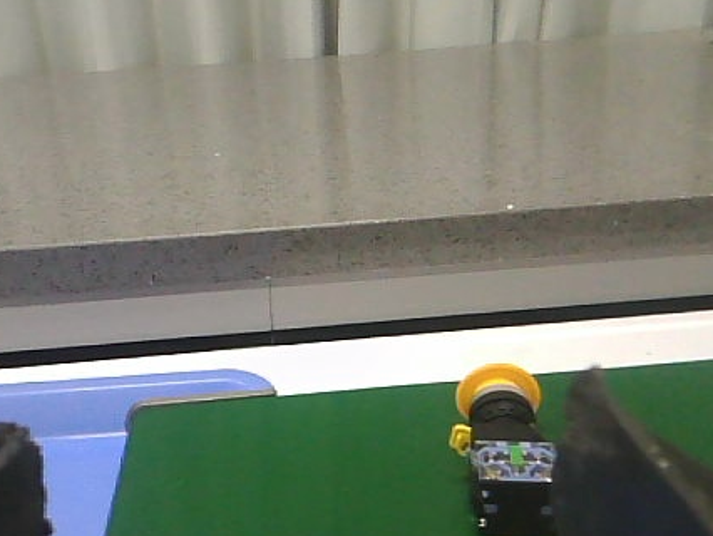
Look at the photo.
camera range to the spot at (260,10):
117.1 centimetres
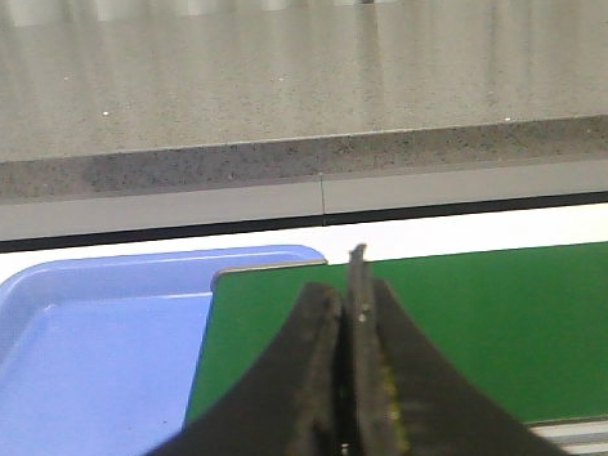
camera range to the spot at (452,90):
65.9 centimetres
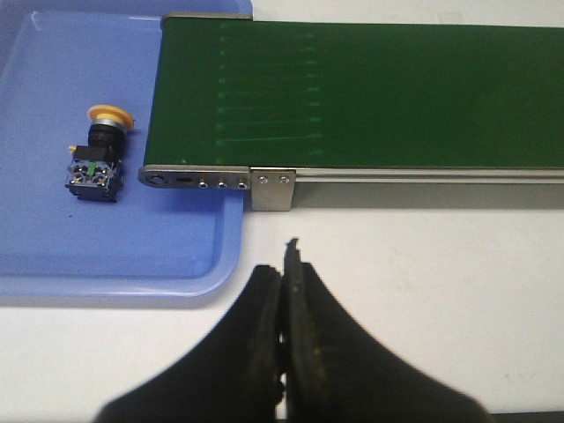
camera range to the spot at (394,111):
34.0 centimetres
